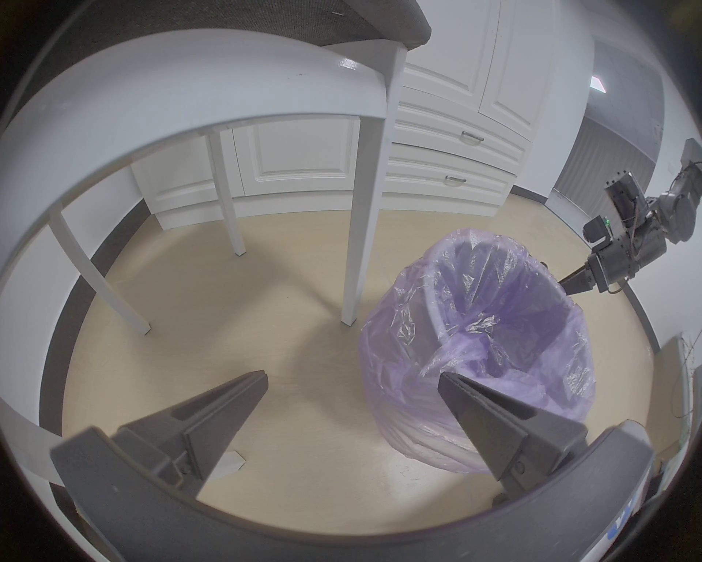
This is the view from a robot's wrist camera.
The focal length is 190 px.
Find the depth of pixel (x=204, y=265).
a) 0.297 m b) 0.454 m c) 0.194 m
b
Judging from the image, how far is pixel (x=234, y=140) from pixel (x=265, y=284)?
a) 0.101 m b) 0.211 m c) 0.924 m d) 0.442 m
d
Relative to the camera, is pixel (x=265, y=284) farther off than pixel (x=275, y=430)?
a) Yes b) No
a
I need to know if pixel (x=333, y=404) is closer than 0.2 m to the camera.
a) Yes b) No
b
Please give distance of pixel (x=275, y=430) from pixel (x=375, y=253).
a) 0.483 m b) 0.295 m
a
